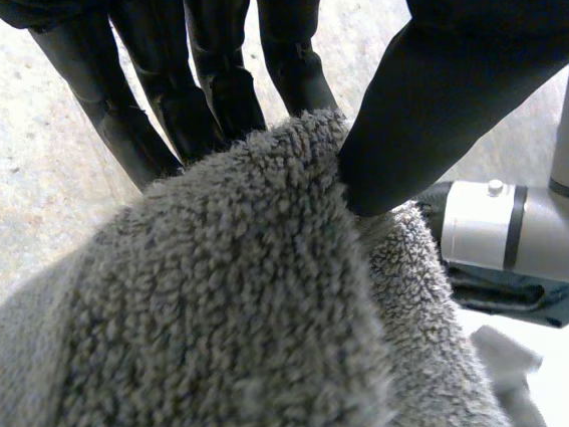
Tell me the distance from the viewpoint to the point at (72, 204). No need to be exact. -> Approximately 0.66 m.
The point at (341, 65): more than 0.4 m from the lens or not? -> Yes.
Give the depth of the point at (533, 337) relative to the camera. No need to be exact. -> Approximately 0.56 m.
What's the camera depth reading for the point at (328, 2)? No need to be exact. -> Approximately 0.97 m.
